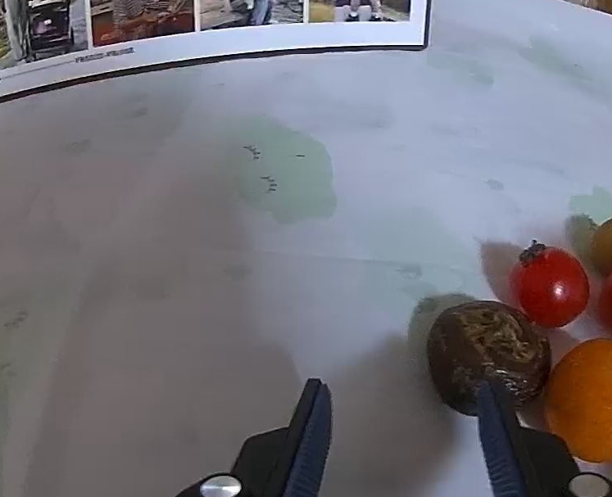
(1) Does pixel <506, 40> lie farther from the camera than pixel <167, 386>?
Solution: yes
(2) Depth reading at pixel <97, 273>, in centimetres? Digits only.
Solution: 17.9
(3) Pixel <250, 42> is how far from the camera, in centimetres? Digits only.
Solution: 28.5
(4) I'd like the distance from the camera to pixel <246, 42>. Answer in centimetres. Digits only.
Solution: 28.4
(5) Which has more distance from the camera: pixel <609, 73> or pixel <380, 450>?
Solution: pixel <609, 73>
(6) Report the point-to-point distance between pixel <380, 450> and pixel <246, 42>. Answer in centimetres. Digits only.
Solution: 24.0
